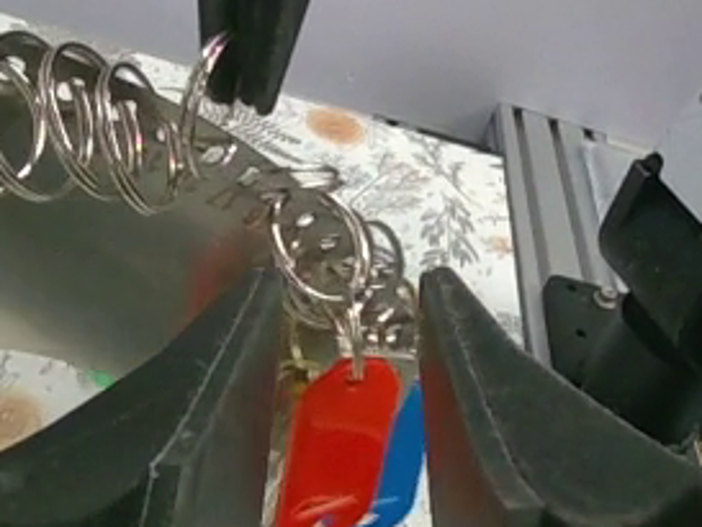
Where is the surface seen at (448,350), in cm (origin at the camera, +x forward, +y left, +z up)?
(11.0, -1.1, -0.9)

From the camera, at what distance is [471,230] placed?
634 mm

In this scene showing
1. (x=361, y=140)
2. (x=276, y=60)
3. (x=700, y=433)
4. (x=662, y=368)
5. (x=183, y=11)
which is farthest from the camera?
(x=183, y=11)

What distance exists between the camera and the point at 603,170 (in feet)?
2.44

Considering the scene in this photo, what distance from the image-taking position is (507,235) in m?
0.64

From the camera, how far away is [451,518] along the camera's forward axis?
100 mm

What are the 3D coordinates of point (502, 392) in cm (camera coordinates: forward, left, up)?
(9.6, -1.4, -1.2)

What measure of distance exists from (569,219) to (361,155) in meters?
0.15

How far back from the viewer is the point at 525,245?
0.64 m

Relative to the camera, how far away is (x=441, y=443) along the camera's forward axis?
0.11 meters

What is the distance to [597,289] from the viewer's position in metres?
0.61

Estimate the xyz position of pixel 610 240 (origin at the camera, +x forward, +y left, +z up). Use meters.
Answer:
(0.475, -0.123, 0.011)

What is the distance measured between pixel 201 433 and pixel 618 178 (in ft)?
2.25

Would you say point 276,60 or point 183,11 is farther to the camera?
point 183,11

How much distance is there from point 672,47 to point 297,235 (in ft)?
2.14

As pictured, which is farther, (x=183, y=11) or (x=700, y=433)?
(x=183, y=11)

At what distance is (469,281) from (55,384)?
0.817 feet

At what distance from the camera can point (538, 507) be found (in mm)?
64

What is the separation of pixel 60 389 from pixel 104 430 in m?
0.38

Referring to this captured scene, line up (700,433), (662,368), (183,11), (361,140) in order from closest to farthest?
(662,368) < (700,433) < (361,140) < (183,11)

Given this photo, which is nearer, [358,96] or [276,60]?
[276,60]

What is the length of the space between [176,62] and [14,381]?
15.38 inches

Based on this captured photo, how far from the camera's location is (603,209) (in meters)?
0.69
